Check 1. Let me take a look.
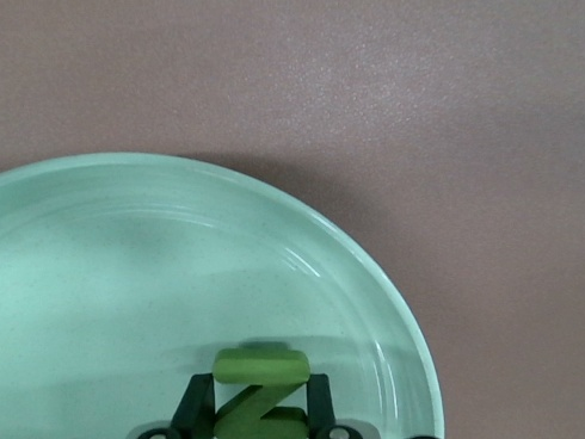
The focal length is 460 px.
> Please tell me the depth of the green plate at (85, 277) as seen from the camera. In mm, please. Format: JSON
{"value_mm": 156}
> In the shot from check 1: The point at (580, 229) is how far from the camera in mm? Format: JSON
{"value_mm": 169}
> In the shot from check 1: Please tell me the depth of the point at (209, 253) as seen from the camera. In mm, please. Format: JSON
{"value_mm": 157}
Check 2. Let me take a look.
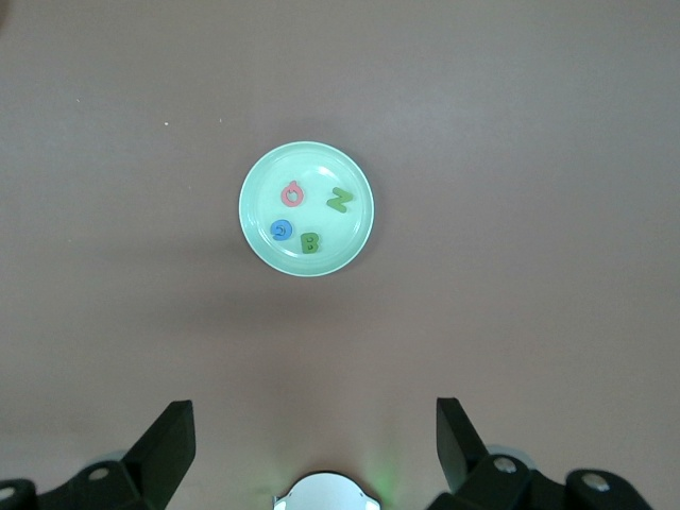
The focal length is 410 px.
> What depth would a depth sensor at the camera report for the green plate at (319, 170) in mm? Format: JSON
{"value_mm": 613}
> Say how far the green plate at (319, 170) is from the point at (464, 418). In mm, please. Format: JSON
{"value_mm": 520}
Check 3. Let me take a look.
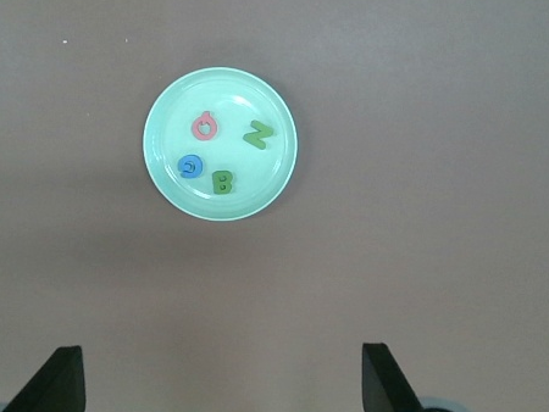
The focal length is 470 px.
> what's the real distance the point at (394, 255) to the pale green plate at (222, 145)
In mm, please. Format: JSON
{"value_mm": 280}
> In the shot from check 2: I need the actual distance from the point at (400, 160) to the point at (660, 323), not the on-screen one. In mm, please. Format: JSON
{"value_mm": 490}
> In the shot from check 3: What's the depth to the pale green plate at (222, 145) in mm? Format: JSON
{"value_mm": 625}
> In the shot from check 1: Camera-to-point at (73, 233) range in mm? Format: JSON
{"value_mm": 152}
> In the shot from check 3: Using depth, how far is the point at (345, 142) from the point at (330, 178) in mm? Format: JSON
{"value_mm": 53}
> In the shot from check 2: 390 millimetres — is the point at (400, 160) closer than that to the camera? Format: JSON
{"value": false}
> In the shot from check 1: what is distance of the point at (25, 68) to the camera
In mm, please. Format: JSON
{"value_mm": 149}
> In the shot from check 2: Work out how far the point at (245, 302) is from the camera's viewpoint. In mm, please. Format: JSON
{"value_mm": 660}
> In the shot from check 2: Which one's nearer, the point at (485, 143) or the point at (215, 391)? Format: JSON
{"value": "point at (485, 143)"}
